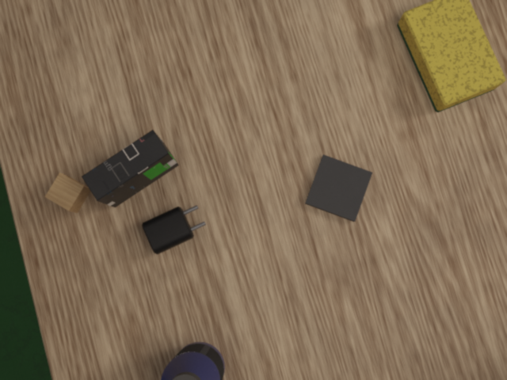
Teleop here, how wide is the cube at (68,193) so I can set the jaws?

~3.8 centimetres.

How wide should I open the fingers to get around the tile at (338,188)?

~5.5 centimetres.

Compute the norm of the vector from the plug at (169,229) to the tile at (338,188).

~18.3 centimetres.

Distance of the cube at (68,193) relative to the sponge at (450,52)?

~42.3 centimetres.

